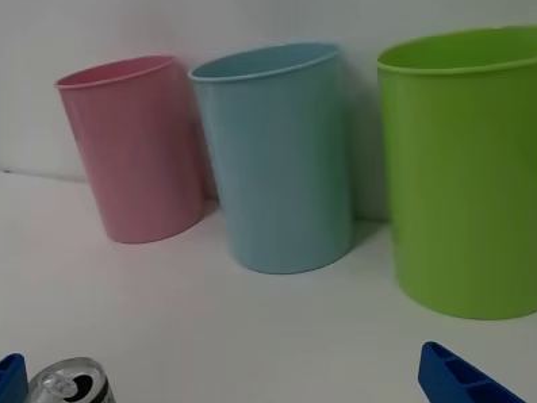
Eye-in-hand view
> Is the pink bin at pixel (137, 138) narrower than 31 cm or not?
yes
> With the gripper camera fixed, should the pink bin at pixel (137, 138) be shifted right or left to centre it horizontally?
right
